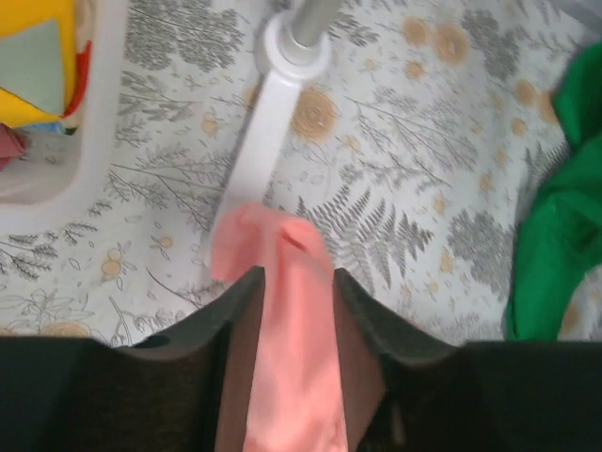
farther from camera: the point at (197, 425) or the point at (471, 309)? Probably the point at (471, 309).
If you measured straight from the point at (197, 425) to the point at (190, 212) with a ruler, what would you get? It comes to 237 mm.
Please tell me whether the point at (406, 19) or the point at (286, 117) is farther from the camera. The point at (406, 19) is further.
What's the camera's distance to the point at (438, 125)? It's 361 mm away.
depth from camera for the point at (190, 212) I'd say 286 mm.
